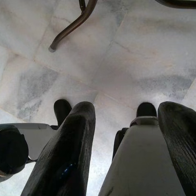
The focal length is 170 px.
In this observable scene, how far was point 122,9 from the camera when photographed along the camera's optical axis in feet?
2.028

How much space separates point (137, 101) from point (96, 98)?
15.8 cm

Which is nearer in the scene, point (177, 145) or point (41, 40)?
point (177, 145)

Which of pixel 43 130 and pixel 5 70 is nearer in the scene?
pixel 43 130

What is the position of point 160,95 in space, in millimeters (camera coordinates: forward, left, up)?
(581, -224, 8)

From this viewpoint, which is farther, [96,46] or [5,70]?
[5,70]

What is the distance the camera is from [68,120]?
0.072 meters

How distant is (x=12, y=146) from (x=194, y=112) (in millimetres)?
323

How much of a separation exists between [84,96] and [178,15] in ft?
1.492

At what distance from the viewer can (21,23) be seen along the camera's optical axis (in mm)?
730

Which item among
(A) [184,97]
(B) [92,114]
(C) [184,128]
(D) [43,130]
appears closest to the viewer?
(C) [184,128]

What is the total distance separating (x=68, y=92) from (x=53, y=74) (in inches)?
3.97

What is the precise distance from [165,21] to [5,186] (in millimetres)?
938

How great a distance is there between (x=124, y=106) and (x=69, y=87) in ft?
0.762

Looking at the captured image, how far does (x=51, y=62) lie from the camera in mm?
689

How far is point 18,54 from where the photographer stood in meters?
0.731

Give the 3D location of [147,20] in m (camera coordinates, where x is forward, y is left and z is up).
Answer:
(0.596, -0.183, 0.285)

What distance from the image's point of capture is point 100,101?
0.634 meters

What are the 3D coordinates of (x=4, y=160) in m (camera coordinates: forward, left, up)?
(0.288, 0.160, -0.106)

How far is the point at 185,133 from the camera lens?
0.066 metres

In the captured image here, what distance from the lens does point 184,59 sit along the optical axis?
1.850ft

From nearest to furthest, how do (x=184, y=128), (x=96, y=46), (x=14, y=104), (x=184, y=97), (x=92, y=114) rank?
(x=184, y=128), (x=92, y=114), (x=184, y=97), (x=96, y=46), (x=14, y=104)

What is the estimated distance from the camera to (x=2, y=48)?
29.65 inches
